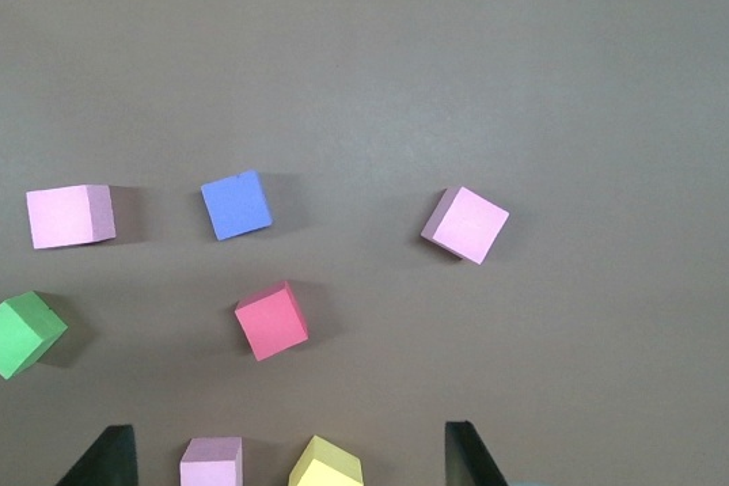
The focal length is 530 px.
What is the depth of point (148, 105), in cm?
58.7
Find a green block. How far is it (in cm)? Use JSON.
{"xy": [22, 326], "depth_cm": 54.4}
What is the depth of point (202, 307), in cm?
60.8
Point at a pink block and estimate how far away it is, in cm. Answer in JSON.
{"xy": [466, 223], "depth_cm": 54.7}
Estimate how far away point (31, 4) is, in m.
0.572
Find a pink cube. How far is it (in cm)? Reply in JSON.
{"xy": [71, 216], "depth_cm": 53.7}
